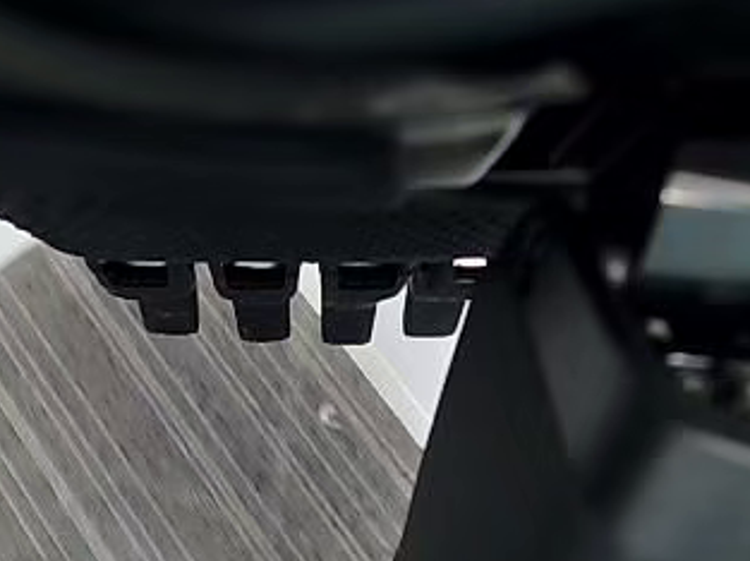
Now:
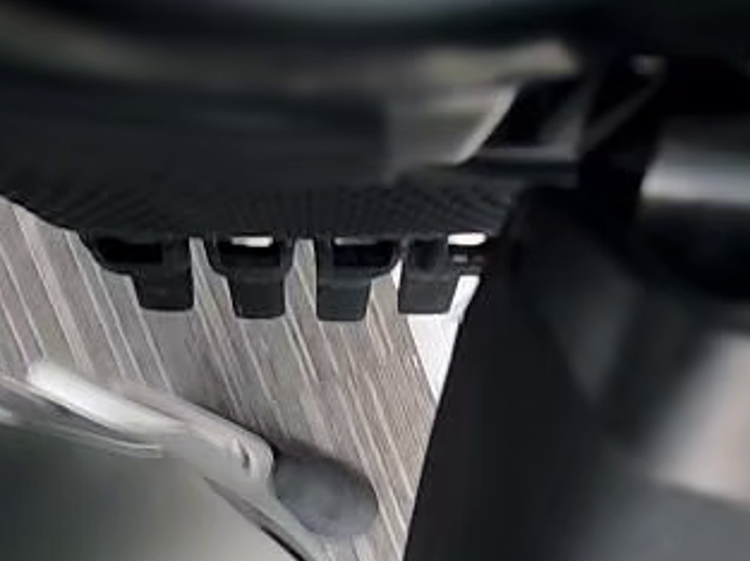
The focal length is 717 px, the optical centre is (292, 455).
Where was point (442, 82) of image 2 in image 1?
moved
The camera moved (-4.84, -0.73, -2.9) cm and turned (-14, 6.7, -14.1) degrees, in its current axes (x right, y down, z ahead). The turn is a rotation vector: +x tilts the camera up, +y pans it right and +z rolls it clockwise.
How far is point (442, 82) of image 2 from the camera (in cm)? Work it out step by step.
Same point in image 1: it moved, so can't triangulate
Depth: about 4.9 cm
